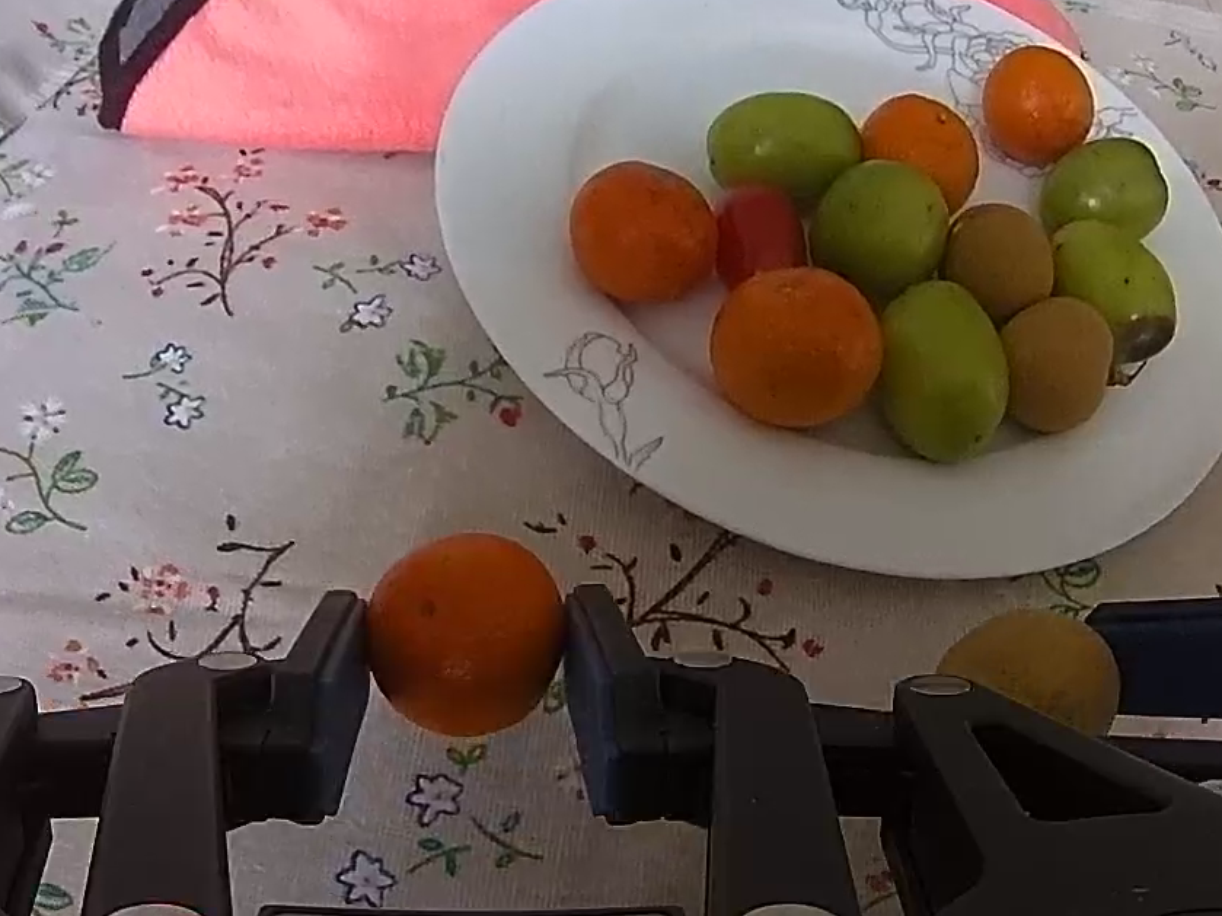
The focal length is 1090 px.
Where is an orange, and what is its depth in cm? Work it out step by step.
Position in the image: (469, 624)
Opposite edges: (466, 533), (466, 736)
Apparent size = 736 - 533 = 203 px
Actual size ≈ 2.7 cm
Depth = focal length · actual size / apparent size = 1090 · 2.7 / 203 = 14.5 cm
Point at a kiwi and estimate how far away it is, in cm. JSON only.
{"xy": [995, 249], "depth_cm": 21.2}
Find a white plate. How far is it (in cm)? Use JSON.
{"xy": [631, 58], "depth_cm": 27.9}
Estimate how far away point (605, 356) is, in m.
0.214
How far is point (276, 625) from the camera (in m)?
0.191
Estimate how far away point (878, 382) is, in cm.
20.3
